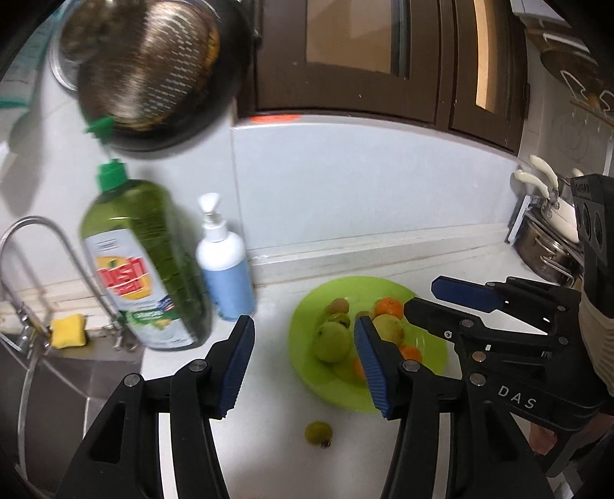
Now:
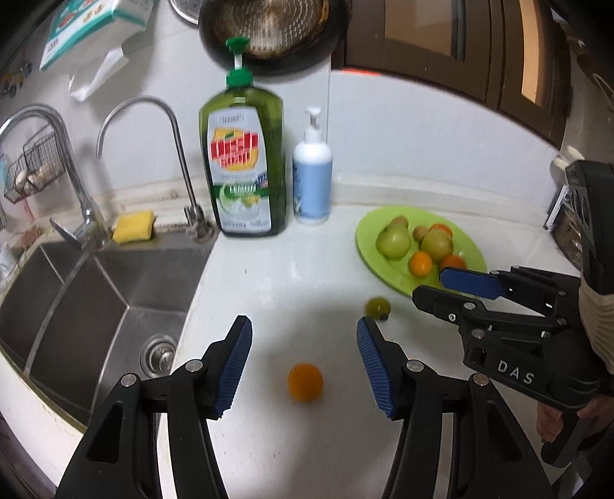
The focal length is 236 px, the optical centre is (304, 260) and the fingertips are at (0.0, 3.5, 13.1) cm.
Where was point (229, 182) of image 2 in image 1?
[133, 309]
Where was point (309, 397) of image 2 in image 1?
out of view
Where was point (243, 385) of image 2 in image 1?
out of view
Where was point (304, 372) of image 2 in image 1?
out of view
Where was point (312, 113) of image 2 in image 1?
[205, 210]
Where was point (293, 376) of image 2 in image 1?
out of view
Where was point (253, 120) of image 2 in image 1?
[132, 243]
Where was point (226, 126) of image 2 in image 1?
[106, 253]
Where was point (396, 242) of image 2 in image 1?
[335, 344]
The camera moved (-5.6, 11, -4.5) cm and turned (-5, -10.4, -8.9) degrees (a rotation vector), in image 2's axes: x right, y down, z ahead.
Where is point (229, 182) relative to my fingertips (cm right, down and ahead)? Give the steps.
Same point in image 1: (133, 309)
Lens distortion: too large to triangulate
Estimated depth: about 28.8 cm
Right of the camera: about -9.8 cm
Down from the camera: about -10.2 cm
Offset = (right, down, depth) - fingertips = (-9.8, -10.2, 28.8) - (0.0, 3.5, 13.1) = (-9.8, -13.7, 15.7) cm
If I closed now, would that point be between the fingertips? no
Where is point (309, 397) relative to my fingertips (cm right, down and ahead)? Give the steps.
Same point in image 1: out of view, so can't triangulate
Estimated depth: about 17.6 cm
Right of the camera: about 0.4 cm
Down from the camera: about 11.5 cm
Offset = (right, down, depth) - fingertips = (0.4, 11.5, 17.6) - (0.0, 3.5, 13.1) = (0.4, 8.0, 4.5) cm
If I closed now, would that point be between the fingertips? no
